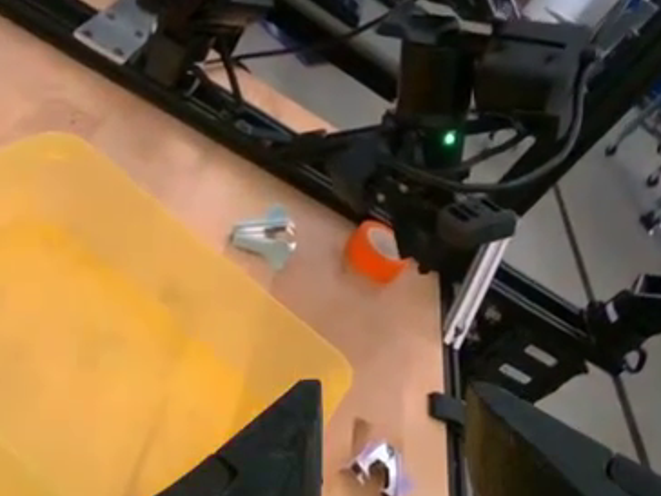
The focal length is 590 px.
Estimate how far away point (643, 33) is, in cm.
50.1
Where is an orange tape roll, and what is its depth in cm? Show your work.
Location: (373, 253)
Edges: (354, 232), (398, 275)
Span in pixels = √((398 − 354)² + (275 − 232)²) = 62 px
Real span ≈ 6.3 cm
Depth = focal length × real span / span in pixels = 590 × 6.3 / 62 = 60.0 cm
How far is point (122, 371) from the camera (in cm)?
37.6
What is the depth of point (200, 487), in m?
0.07
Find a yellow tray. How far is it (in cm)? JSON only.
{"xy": [6, 293], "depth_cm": 36.5}
